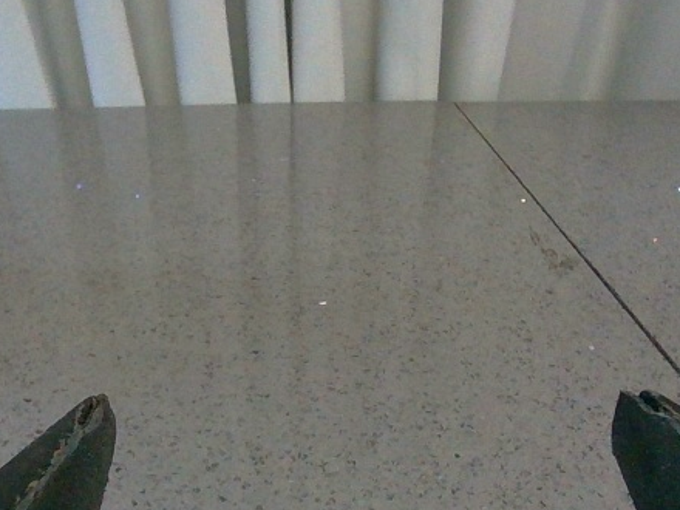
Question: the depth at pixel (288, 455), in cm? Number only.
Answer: 24.8

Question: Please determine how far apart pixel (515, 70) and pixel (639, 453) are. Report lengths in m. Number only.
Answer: 0.701

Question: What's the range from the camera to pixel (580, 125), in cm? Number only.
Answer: 65.5

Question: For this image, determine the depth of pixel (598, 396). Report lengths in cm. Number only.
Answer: 28.7

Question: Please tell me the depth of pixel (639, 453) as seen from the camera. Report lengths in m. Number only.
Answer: 0.096

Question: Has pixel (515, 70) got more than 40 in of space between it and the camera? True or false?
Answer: false

